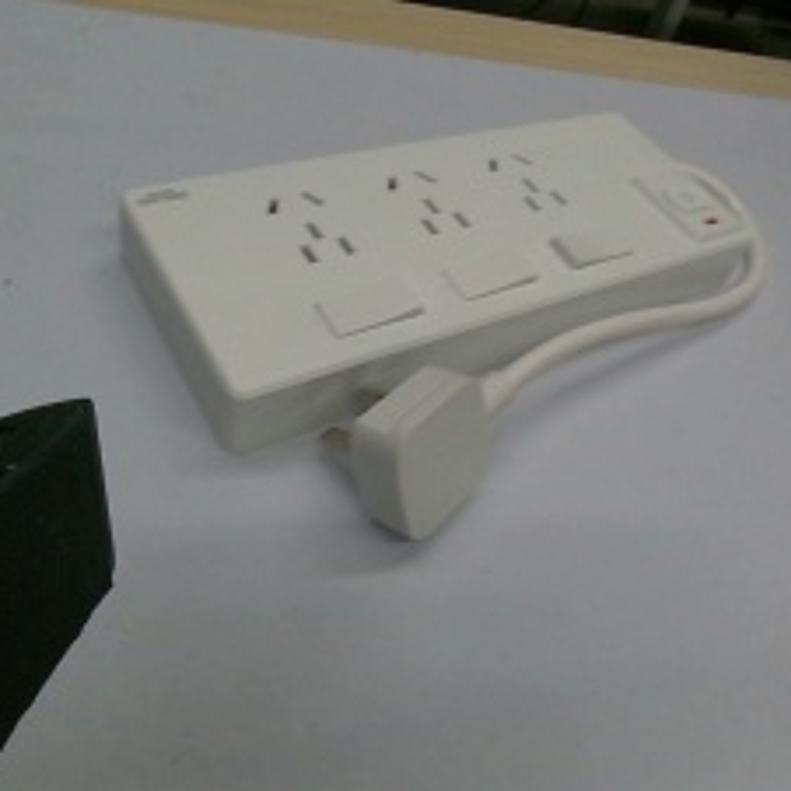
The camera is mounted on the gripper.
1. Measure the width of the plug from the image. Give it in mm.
40
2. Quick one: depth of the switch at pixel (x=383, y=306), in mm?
219
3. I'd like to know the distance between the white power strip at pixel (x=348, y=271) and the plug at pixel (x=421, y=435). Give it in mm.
68
